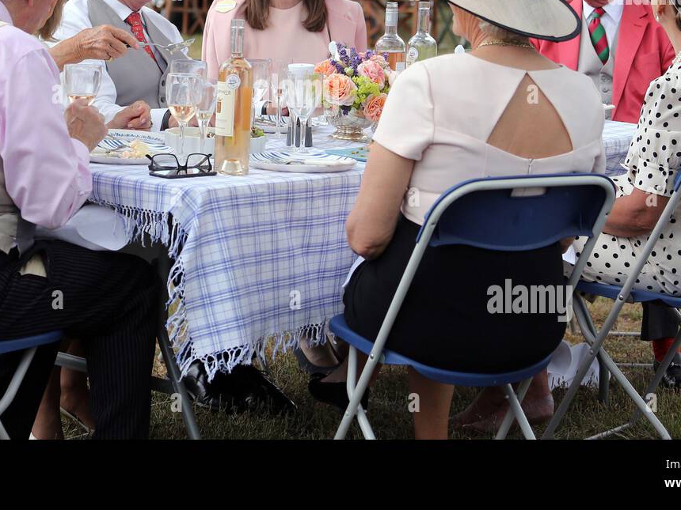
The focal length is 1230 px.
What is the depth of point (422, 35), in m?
4.098
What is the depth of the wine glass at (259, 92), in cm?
389.1
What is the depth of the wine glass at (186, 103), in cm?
342.8
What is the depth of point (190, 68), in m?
3.604
